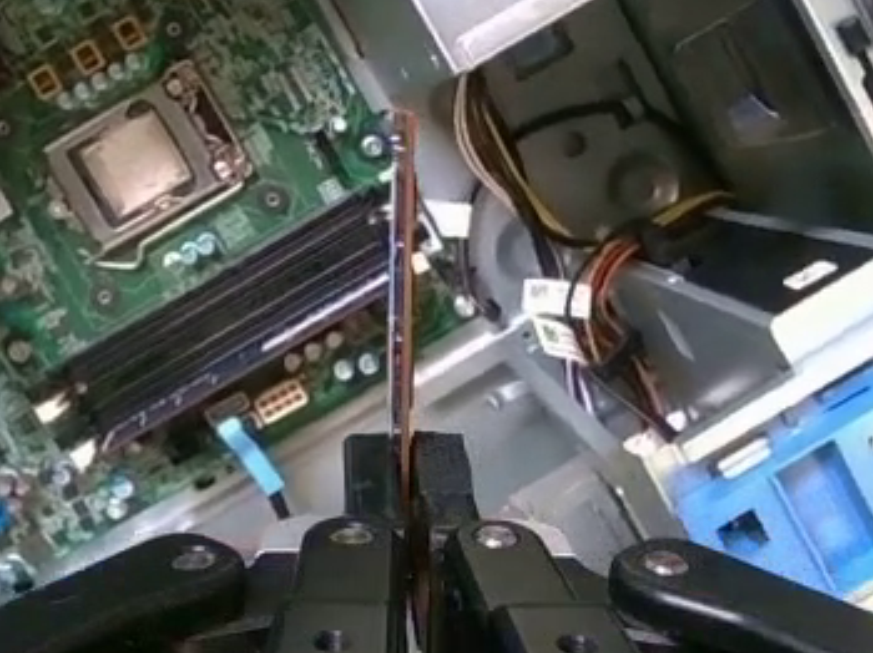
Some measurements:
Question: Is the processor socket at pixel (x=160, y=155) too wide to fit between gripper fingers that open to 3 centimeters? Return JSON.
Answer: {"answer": true}

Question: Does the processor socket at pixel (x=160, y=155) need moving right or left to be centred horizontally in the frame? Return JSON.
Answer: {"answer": "right"}

